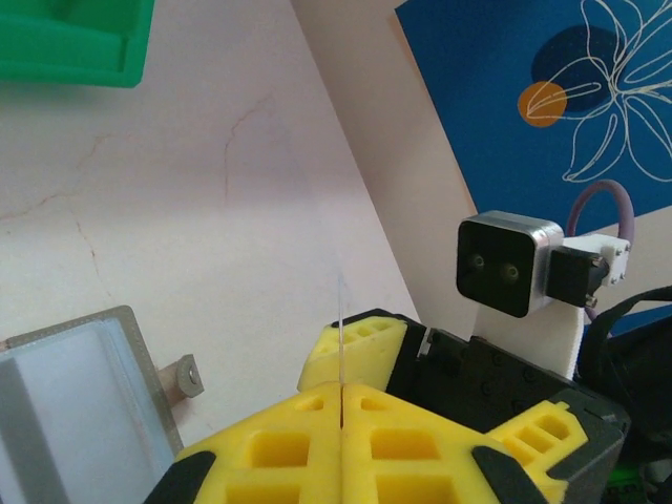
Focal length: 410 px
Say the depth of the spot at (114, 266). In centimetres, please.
22.9 cm from the camera.
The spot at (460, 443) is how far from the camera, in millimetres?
I'd estimate 65 mm.
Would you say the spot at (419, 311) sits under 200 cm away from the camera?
yes
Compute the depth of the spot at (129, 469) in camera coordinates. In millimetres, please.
Roughly 191 mm from the viewpoint.
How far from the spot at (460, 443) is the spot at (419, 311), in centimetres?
The distance is about 63.8 cm.
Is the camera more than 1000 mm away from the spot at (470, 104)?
no
